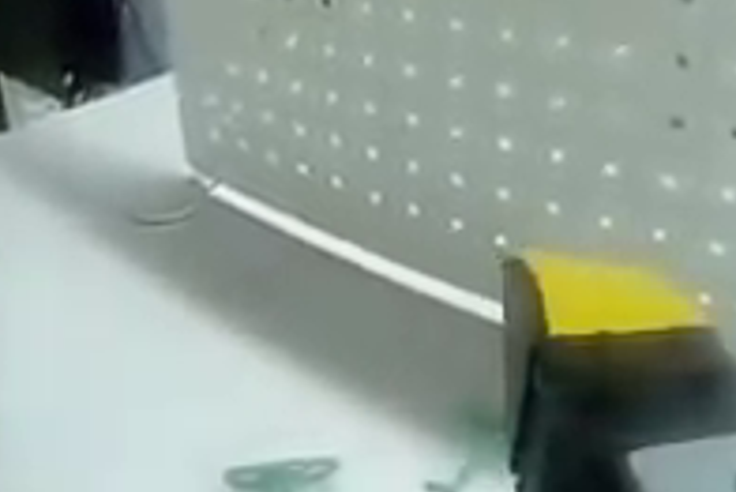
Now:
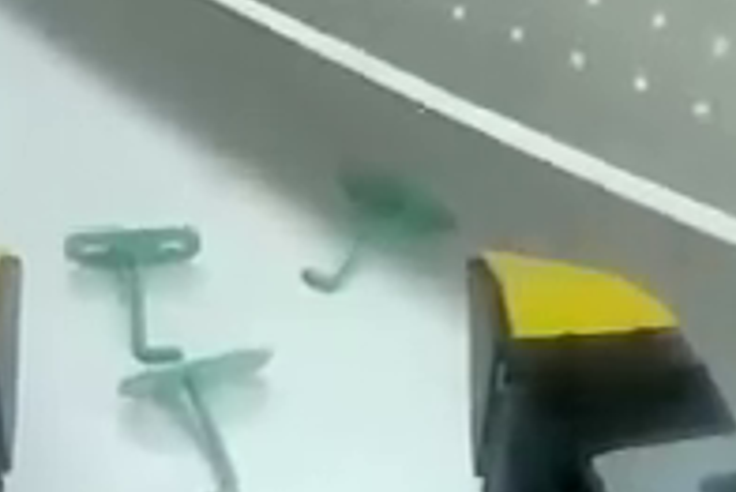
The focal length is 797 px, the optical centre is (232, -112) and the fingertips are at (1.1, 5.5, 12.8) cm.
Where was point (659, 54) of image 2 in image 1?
[731, 222]
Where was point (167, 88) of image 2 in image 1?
[296, 326]
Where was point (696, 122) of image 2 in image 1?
out of view
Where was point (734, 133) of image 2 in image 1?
out of view
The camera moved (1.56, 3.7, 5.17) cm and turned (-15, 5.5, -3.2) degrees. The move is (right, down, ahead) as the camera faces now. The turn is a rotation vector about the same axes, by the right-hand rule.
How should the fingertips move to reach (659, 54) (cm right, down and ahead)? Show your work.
In image 1: (731, 222)
Lens distortion: too large to triangulate
Estimated depth ≈ 24.0 cm
Right of the camera ≈ 14.5 cm
Down from the camera ≈ 5.7 cm
From the fingertips = (right, down, depth) − fingertips = (14.5, 5.7, 24.0) − (1.1, 5.5, 12.8) = (13.4, 0.2, 11.2) cm
Would closing now pinch that exact spot? no
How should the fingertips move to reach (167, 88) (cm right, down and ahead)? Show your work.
In image 1: (296, 326)
Lens distortion: too large to triangulate
Estimated depth ≈ 33.8 cm
Right of the camera ≈ -2.9 cm
Down from the camera ≈ 8.7 cm
From the fingertips = (right, down, depth) − fingertips = (-2.9, 8.7, 33.8) − (1.1, 5.5, 12.8) = (-4.0, 3.2, 21.0) cm
Would closing now pinch that exact spot? no
